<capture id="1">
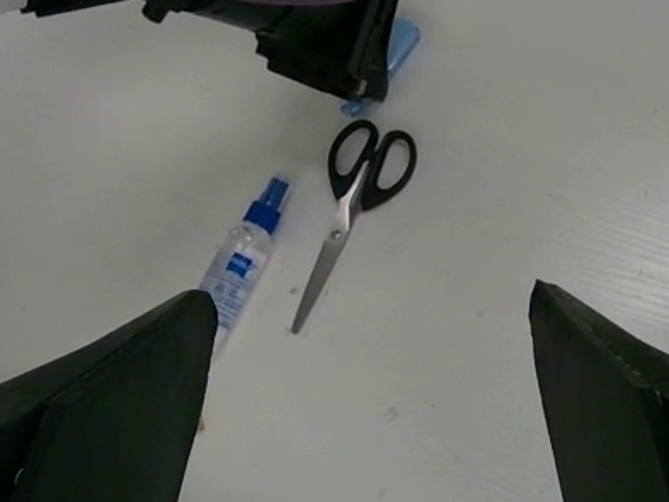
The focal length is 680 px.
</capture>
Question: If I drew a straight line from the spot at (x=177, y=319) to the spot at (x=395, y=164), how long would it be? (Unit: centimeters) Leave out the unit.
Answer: 35.7

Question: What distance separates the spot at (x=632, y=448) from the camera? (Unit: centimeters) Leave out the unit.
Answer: 8.4

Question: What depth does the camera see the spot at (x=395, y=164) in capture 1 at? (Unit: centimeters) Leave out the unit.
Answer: 47.1

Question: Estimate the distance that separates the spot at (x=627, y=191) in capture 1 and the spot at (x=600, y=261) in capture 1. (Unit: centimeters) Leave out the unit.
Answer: 5.0

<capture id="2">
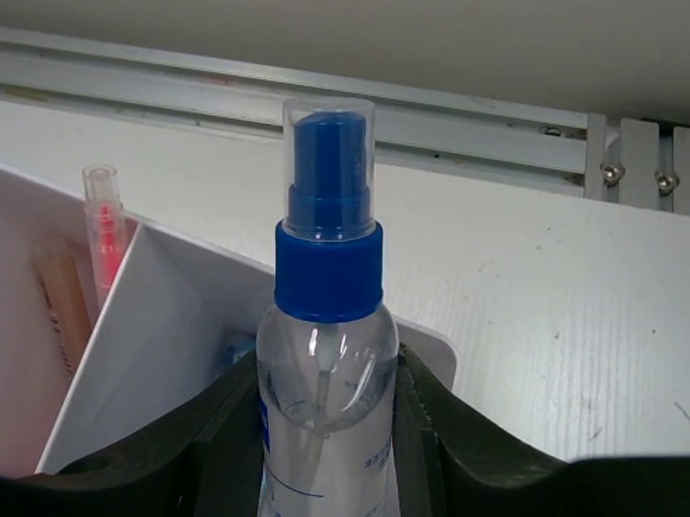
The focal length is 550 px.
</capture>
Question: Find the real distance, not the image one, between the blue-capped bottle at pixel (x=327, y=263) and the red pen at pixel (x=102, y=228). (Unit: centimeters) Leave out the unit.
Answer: 6.9

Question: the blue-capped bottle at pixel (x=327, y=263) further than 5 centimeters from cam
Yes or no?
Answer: Yes

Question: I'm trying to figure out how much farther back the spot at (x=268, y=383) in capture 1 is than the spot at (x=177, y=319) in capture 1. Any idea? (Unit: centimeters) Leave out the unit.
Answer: 32.7

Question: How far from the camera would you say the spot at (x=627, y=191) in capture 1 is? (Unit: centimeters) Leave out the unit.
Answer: 41.5

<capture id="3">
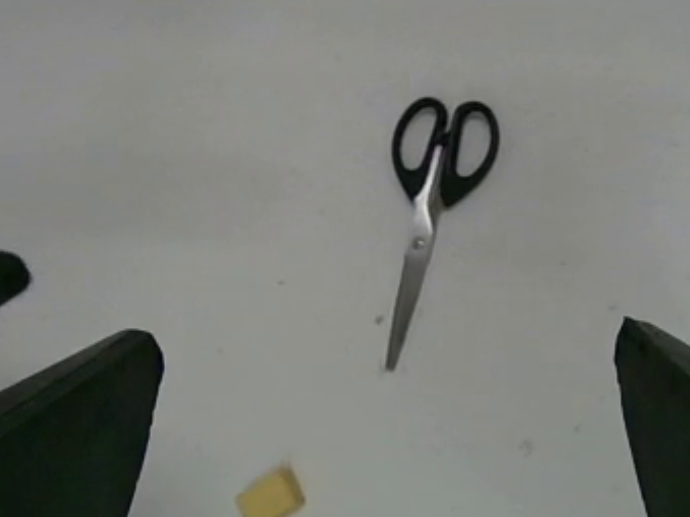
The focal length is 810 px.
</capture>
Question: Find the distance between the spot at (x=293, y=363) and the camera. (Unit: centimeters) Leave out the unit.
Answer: 47.2

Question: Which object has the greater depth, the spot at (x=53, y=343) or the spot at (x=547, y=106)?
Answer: spot at (x=53, y=343)

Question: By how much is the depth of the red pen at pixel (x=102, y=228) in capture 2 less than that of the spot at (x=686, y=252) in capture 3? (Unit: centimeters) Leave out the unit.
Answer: 24.4

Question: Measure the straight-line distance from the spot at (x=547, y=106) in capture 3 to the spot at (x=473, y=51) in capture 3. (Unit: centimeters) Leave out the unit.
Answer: 6.0

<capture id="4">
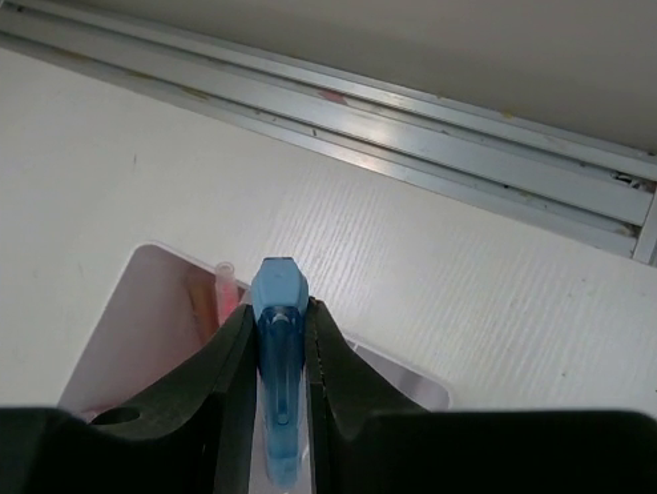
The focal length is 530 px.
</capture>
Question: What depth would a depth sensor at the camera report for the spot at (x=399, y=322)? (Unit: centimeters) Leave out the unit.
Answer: 32.4

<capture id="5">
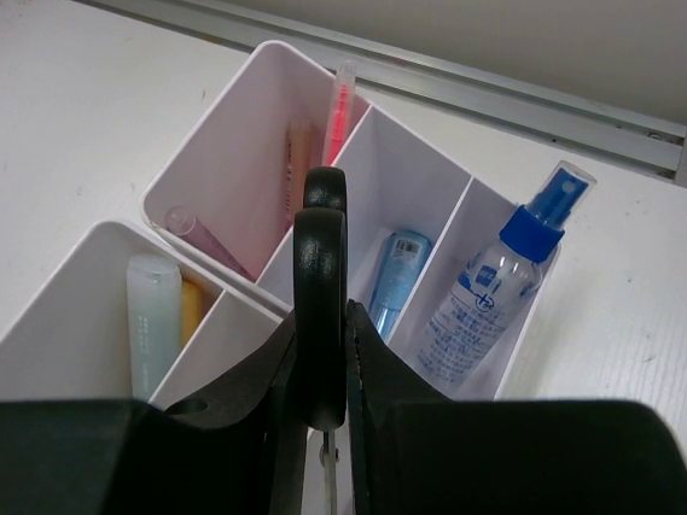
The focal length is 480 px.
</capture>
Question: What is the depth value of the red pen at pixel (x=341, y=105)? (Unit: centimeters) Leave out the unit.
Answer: 19.9

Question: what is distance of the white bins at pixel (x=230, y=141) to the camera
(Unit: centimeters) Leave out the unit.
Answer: 20.1

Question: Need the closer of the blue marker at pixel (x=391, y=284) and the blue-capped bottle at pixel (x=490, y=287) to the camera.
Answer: blue-capped bottle

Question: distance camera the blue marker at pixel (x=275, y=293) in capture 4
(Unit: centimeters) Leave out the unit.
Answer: 13.1

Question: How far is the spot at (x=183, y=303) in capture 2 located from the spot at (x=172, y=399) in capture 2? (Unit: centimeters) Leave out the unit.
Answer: 3.8

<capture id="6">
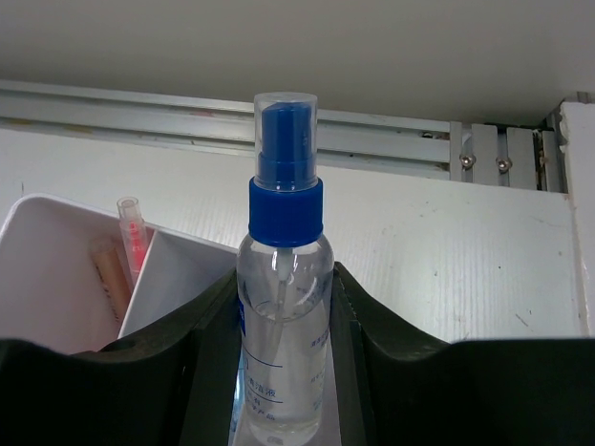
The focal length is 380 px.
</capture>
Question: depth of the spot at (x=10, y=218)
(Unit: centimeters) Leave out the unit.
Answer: 14.1

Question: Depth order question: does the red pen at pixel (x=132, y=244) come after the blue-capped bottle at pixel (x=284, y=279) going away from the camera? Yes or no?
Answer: Yes

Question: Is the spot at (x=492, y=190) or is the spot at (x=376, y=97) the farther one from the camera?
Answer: spot at (x=376, y=97)

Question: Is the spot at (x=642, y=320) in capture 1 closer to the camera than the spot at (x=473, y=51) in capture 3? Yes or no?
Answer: Yes

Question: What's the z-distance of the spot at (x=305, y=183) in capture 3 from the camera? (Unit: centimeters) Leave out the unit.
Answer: 49.8

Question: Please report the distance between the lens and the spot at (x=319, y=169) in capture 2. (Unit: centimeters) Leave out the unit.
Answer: 10.4

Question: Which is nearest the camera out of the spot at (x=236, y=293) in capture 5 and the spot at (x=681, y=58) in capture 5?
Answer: spot at (x=236, y=293) in capture 5

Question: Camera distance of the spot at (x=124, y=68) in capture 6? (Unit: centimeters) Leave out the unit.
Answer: 33.7

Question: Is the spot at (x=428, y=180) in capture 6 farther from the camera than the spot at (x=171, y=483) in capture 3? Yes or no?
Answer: No

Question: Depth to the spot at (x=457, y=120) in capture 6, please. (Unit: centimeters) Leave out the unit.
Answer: 33.4

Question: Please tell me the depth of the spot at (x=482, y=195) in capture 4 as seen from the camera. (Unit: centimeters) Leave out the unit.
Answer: 35.0

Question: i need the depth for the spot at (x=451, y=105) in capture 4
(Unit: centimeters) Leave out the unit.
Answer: 37.6

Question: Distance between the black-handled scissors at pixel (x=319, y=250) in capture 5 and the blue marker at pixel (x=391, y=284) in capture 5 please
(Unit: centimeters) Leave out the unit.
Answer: 17.4

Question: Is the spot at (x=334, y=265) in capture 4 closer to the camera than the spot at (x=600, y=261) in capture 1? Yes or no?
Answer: Yes

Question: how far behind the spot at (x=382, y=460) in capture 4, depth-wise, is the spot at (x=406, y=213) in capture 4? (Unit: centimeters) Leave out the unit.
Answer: 30.6

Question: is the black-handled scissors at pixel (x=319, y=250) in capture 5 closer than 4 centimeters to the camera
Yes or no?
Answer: No

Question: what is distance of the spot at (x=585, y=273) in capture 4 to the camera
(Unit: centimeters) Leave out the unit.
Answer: 30.8

